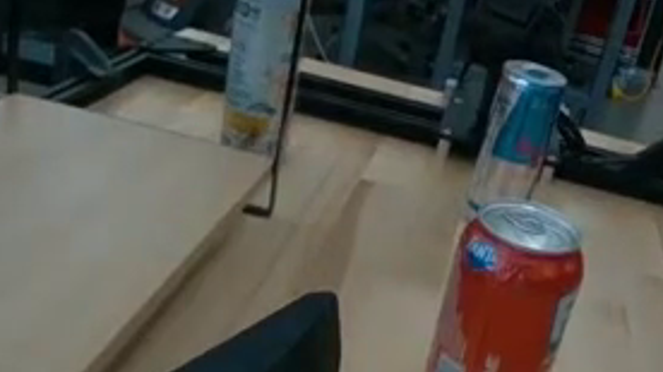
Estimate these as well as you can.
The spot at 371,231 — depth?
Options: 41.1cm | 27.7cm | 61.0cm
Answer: 61.0cm
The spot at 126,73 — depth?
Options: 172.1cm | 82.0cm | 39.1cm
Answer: 82.0cm
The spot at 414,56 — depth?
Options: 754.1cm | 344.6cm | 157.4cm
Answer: 344.6cm
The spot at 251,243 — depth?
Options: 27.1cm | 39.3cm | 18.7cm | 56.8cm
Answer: 56.8cm
